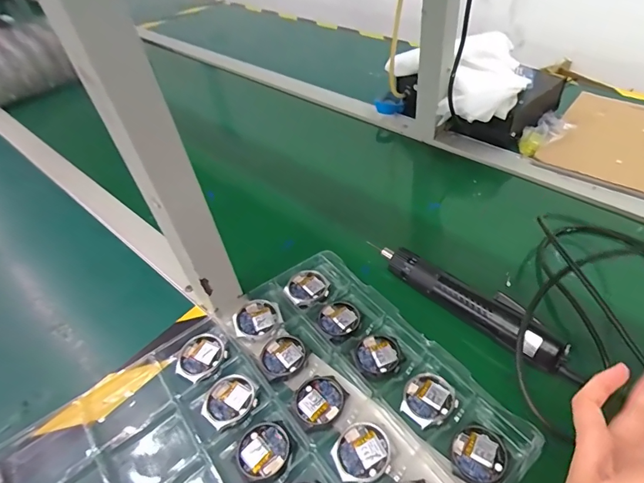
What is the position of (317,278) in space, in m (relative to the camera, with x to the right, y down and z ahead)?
(-0.005, 0.044, 0.494)

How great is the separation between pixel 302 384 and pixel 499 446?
179 millimetres

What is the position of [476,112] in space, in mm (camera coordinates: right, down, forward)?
(223, -185, 582)

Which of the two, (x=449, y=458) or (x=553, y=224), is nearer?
(x=449, y=458)

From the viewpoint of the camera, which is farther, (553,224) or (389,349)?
(553,224)

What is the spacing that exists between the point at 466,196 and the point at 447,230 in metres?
0.072

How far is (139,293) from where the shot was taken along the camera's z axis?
175.3 cm

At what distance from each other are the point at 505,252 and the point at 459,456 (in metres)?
0.465

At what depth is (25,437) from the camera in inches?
15.58

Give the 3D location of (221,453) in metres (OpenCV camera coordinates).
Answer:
(-0.087, 0.184, 0.365)

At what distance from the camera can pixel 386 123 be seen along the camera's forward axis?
759 mm

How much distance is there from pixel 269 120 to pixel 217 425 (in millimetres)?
488

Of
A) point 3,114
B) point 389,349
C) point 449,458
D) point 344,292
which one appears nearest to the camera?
point 449,458

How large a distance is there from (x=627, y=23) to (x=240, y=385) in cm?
189.0

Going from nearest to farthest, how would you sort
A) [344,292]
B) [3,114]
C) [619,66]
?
1. [344,292]
2. [3,114]
3. [619,66]

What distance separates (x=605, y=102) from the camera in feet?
2.217

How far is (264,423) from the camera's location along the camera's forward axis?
374 millimetres

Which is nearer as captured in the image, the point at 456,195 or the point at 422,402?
the point at 422,402

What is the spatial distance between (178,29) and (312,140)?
0.423 metres

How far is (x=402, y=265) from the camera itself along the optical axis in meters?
0.466

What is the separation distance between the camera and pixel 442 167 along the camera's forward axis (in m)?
0.702

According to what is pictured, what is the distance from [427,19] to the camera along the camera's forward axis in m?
0.549

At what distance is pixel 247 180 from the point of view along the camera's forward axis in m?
0.715
